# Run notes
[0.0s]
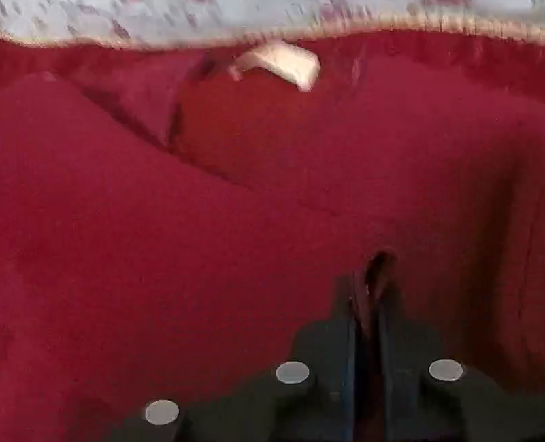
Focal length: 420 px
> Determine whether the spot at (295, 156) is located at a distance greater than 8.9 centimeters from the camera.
yes
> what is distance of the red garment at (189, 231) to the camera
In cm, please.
17.0
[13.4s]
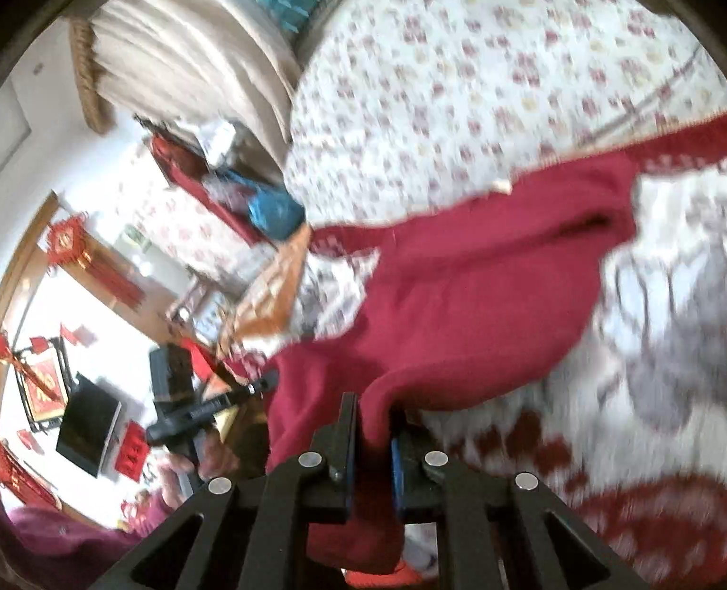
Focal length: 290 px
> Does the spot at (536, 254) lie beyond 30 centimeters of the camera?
no
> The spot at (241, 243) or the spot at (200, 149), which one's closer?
spot at (200, 149)
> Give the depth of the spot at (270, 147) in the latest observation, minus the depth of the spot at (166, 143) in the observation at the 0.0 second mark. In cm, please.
79.6
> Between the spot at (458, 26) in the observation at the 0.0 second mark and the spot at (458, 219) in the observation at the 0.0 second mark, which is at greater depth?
spot at (458, 26) in the observation at the 0.0 second mark
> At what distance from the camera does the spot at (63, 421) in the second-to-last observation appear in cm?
13.3
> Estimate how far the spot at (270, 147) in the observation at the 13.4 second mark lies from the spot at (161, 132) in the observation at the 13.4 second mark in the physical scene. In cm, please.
76.0
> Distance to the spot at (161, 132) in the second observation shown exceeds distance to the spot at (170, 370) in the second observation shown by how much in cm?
83.1
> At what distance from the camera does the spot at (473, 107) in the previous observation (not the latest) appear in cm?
16.2
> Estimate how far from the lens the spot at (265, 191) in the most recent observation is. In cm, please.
118.9
